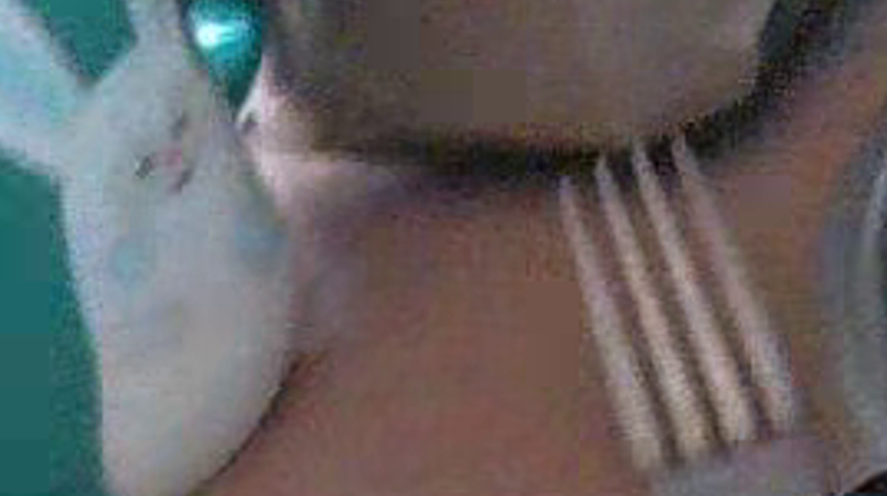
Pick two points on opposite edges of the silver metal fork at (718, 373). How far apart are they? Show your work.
True span: about 2.7 cm
Endpoints: (612, 411), (784, 350)
Apparent span = sqrt((784 - 612)^2 + (411 - 350)^2) = 182 px
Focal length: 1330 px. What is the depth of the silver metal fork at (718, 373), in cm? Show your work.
Depth = focal length * true span / apparent span = 1330 * 2.7 / 182 = 19.7 cm
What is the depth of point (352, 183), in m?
0.276
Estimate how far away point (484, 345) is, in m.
0.225
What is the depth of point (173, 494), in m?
0.218
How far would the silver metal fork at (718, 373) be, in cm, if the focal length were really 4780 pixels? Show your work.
Depth = focal length * true span / apparent span = 4780 * 2.7 / 182 = 70.9 cm
